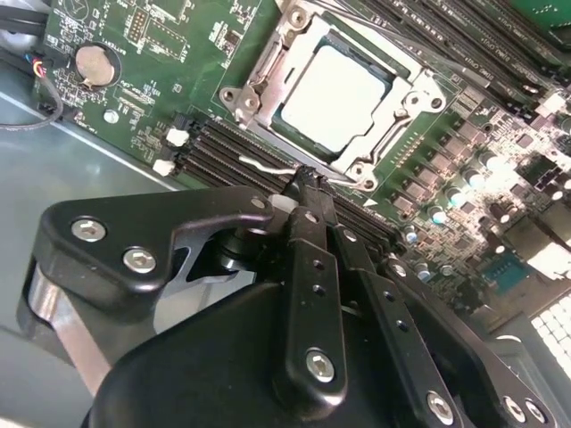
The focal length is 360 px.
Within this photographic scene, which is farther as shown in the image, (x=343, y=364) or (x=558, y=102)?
(x=558, y=102)

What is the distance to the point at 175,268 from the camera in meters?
0.09

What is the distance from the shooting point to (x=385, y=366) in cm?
7.3

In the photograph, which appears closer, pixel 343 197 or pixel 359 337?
pixel 359 337

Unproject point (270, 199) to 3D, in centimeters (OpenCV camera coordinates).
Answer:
(-0.5, -0.5, 12.7)

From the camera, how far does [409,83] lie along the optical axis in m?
0.17

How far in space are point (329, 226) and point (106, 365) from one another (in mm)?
84

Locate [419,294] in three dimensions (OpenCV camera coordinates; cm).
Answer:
(4.1, 2.5, 10.7)

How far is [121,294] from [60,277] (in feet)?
0.04

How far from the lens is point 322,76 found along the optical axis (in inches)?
6.82

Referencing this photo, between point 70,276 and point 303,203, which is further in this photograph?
point 303,203

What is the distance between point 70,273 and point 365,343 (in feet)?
0.21

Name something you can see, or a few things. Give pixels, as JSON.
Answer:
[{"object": "thin wire locking lever", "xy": [269, 170]}]

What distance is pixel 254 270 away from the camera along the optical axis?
112mm

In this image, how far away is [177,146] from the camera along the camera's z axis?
19.0cm

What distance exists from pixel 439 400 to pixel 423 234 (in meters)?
0.17

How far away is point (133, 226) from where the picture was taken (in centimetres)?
7.7

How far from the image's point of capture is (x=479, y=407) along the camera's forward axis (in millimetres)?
79
